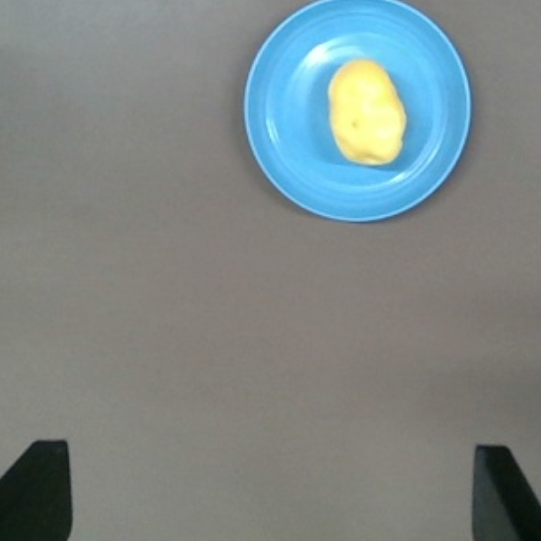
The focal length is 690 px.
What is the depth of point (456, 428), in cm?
66.2
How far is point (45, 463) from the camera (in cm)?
13.7
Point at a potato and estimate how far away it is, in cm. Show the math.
Location: (368, 109)
Endpoints: (368, 59), (368, 164)
Size in pixels = 164 - 59 = 105 px
Real size ≈ 8.8 cm
Distance = focal length * real size / size in pixels = 690 * 8.8 / 105 = 57.8 cm
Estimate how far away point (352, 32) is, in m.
0.602
